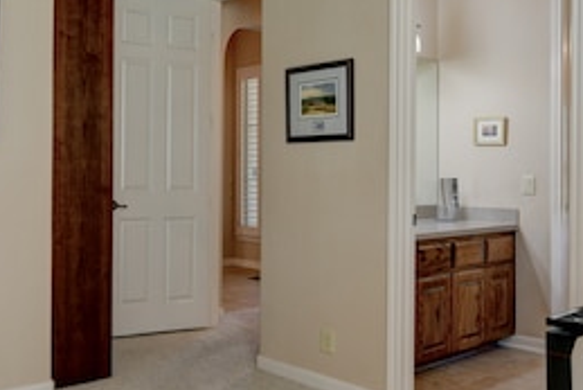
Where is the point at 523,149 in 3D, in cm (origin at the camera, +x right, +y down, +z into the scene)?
(146, -30, 472)

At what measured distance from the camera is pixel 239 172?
7755 millimetres

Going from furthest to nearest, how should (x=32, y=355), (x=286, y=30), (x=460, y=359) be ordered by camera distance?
(x=460, y=359)
(x=286, y=30)
(x=32, y=355)

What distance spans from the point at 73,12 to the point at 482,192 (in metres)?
3.02

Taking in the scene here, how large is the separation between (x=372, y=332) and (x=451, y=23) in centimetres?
263

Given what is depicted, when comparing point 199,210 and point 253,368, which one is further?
point 199,210

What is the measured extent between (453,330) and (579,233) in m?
1.59

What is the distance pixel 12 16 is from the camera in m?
2.95

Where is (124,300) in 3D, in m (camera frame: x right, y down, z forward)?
(-1.11, 0.70, 4.30)

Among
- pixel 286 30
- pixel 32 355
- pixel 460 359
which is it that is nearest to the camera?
pixel 32 355

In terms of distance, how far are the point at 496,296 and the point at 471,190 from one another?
77cm

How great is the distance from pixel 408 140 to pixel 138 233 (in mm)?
1969

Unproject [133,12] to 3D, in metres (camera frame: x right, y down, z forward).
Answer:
(-1.05, -1.22, 4.27)

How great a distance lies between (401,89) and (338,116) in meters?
0.35

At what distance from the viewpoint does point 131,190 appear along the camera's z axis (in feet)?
14.2

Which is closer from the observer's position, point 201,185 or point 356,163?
point 356,163

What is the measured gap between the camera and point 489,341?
4548 millimetres

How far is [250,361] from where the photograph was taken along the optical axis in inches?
156

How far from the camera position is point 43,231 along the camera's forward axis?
3.13m

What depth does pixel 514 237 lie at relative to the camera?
471 centimetres

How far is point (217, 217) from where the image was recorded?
15.7 ft

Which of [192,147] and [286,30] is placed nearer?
[286,30]

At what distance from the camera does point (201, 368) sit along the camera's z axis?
3787 millimetres
